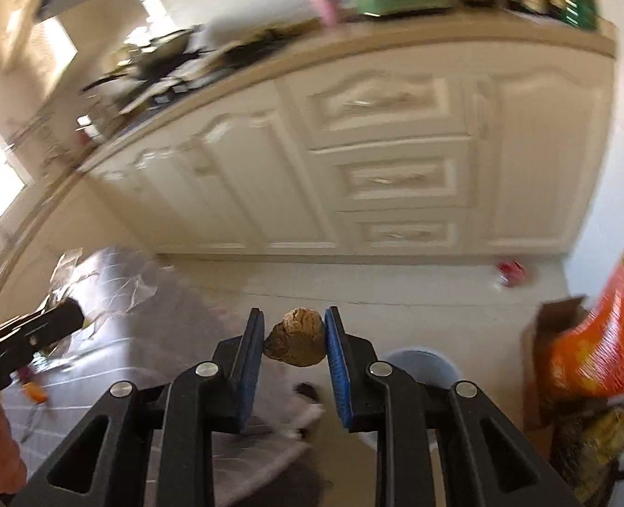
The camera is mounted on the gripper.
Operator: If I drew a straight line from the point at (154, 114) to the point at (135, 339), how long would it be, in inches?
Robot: Looks like 33.4 inches.
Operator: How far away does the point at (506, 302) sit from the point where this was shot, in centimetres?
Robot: Looks like 79.0 centimetres.
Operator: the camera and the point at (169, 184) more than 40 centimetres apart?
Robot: Yes.
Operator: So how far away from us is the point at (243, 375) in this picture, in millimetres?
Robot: Somewhere near 78 millimetres.
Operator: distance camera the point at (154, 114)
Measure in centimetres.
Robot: It's 78.4 centimetres away.
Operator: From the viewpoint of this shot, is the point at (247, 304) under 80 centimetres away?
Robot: No.
